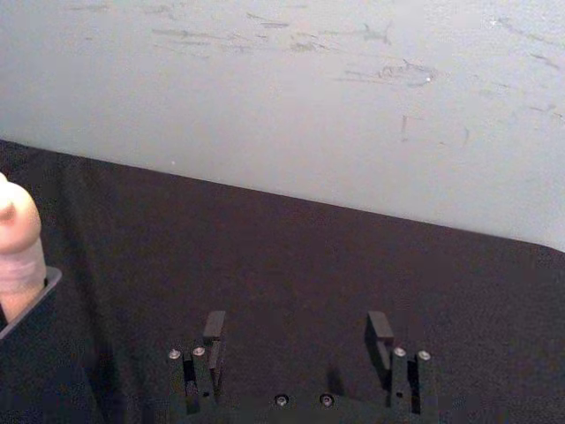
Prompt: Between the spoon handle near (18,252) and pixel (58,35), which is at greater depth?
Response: Pixel (58,35) is further.

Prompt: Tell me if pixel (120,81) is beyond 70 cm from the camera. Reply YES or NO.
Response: NO.

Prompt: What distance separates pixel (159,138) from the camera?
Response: About 40.8 cm.

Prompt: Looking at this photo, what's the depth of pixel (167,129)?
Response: Estimated at 39.9 cm.

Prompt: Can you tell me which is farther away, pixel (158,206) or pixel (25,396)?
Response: I think pixel (158,206).

